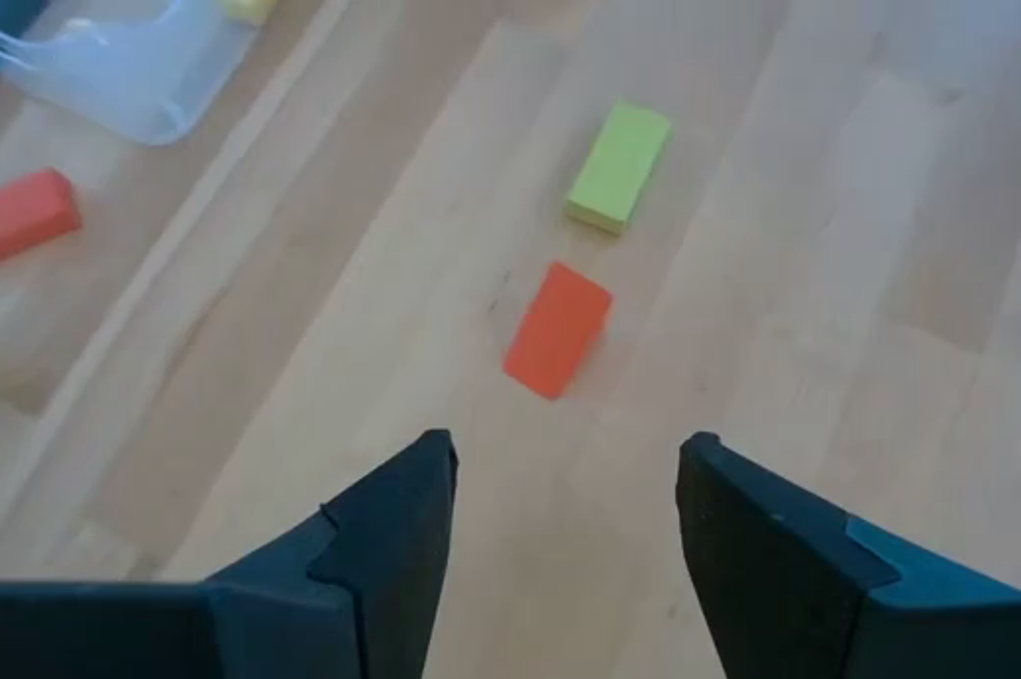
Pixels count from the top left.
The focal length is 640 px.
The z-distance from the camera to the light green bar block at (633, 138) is 31.4 cm.
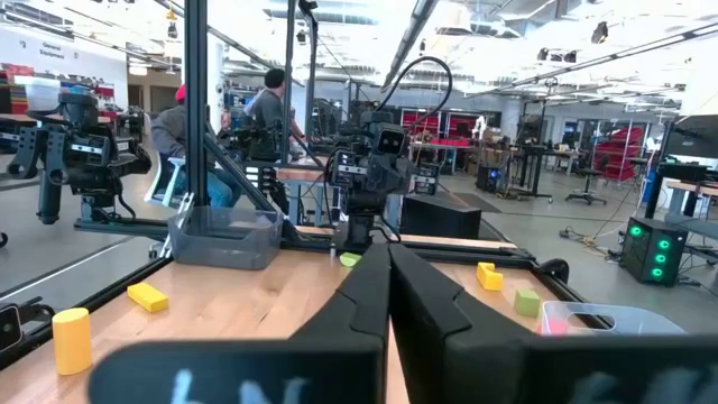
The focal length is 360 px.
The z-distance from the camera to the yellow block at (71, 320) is 37.2 cm.
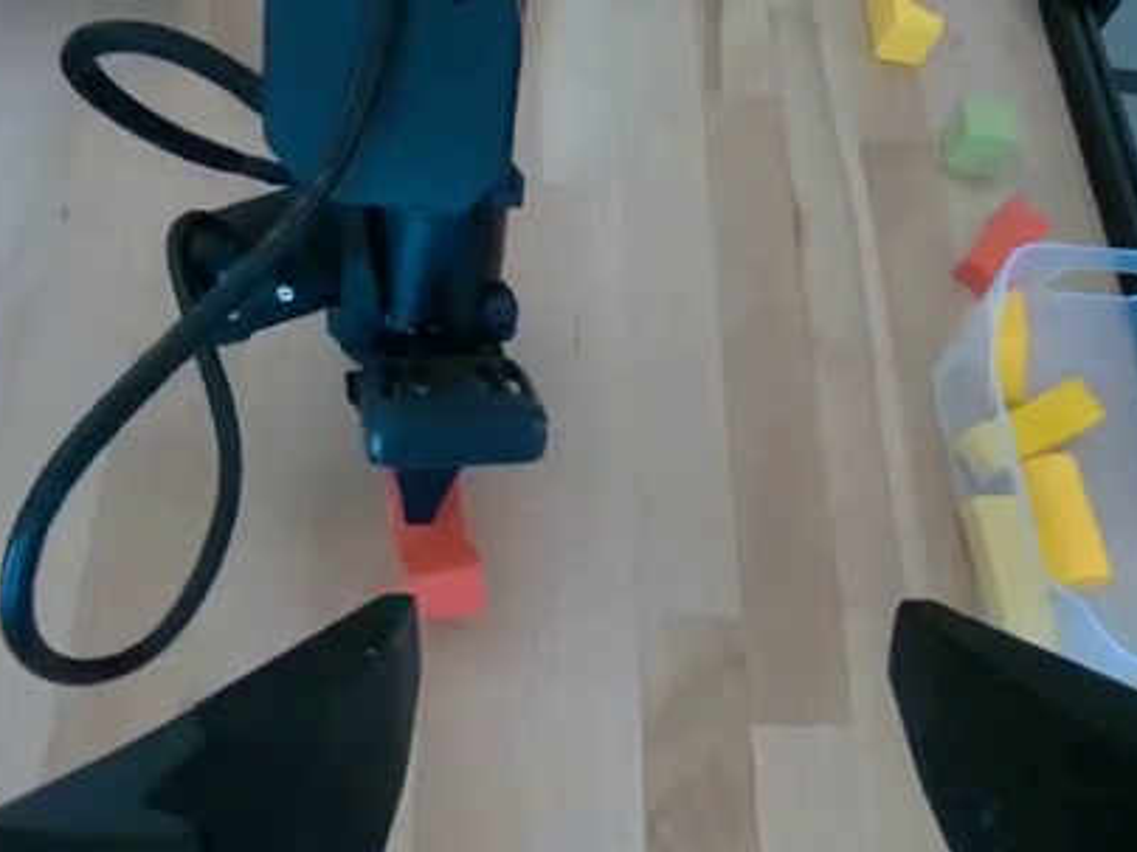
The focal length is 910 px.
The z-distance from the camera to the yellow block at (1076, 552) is 41.7 cm.
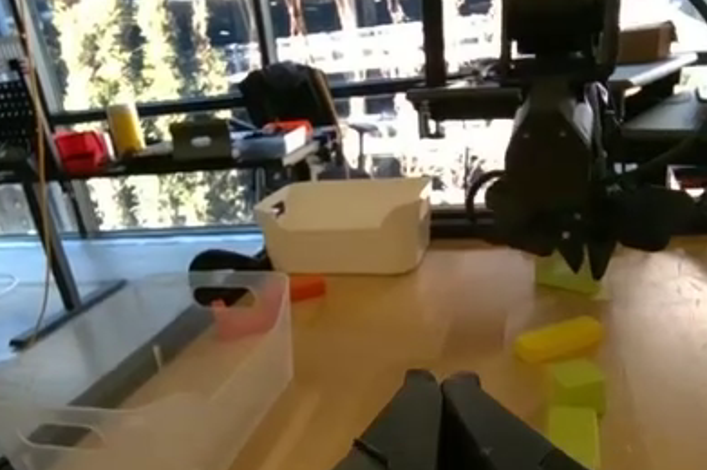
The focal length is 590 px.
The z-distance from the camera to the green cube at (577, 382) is 39.0 cm.
